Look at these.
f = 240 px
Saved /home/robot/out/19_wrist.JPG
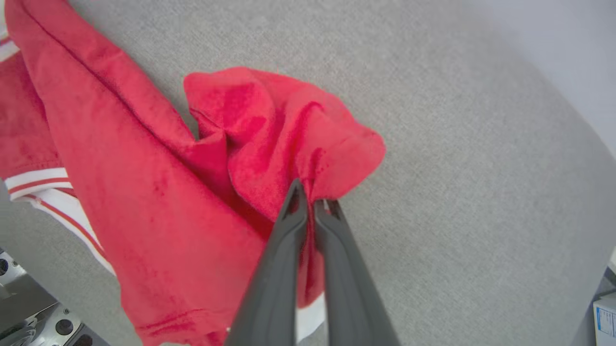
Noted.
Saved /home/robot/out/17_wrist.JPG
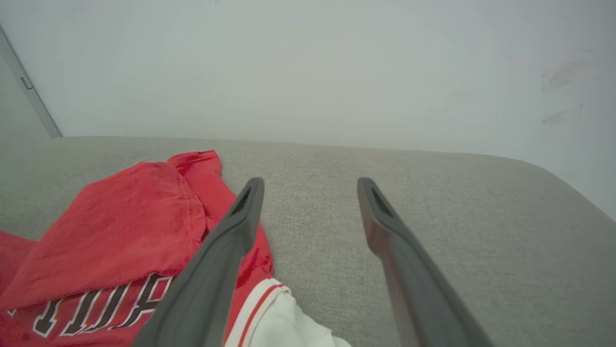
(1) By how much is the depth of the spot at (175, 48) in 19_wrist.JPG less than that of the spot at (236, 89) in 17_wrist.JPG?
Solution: 0.395 meters
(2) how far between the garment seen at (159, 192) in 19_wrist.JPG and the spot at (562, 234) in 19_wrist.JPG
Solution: 0.387 meters
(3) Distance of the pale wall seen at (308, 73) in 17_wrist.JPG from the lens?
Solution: 0.538 meters
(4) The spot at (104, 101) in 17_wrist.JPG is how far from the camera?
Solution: 0.675 meters
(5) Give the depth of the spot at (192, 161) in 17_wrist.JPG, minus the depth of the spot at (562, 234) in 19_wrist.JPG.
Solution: 0.109 meters
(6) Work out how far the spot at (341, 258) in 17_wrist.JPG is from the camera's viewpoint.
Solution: 0.219 meters
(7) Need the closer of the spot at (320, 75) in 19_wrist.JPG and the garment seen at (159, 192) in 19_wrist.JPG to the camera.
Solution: The garment seen at (159, 192) in 19_wrist.JPG
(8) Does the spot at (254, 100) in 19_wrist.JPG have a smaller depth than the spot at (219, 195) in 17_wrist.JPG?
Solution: Yep
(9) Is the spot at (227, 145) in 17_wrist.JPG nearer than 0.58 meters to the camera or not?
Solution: Yep
